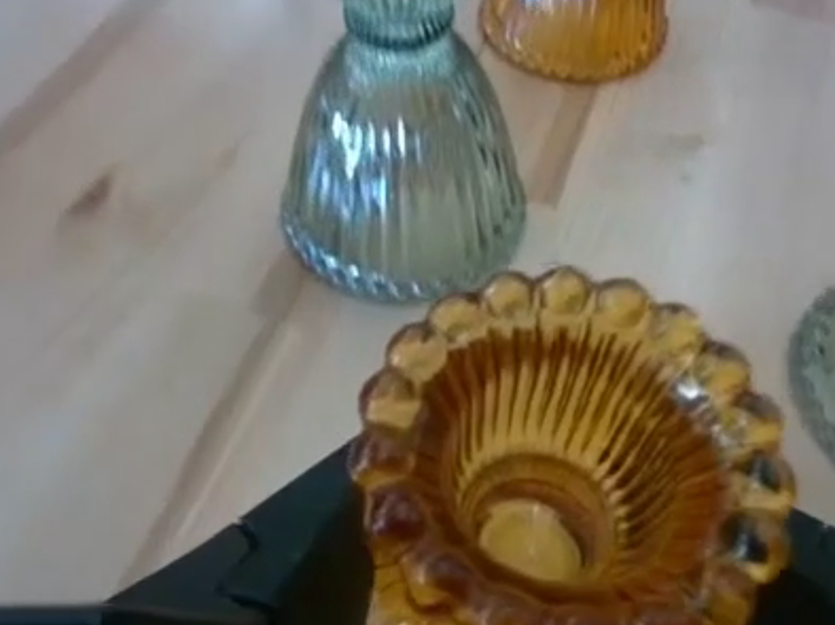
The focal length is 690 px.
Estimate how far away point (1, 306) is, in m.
0.177
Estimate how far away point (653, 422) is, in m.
0.082
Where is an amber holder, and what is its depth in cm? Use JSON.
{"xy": [575, 477], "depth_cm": 9.2}
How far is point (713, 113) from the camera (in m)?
0.228
